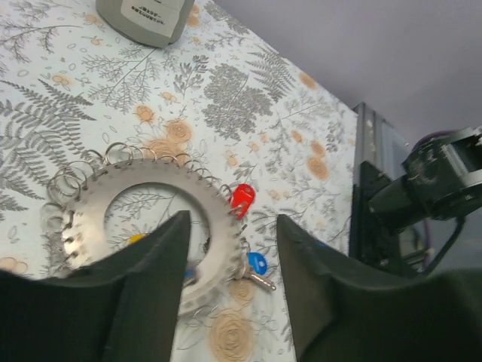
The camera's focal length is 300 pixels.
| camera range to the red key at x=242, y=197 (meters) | 0.30 |
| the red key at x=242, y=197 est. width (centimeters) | 2 |
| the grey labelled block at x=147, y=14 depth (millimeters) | 334 |
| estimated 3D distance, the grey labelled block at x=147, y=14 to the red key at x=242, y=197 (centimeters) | 24 |
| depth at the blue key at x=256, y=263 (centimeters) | 27 |
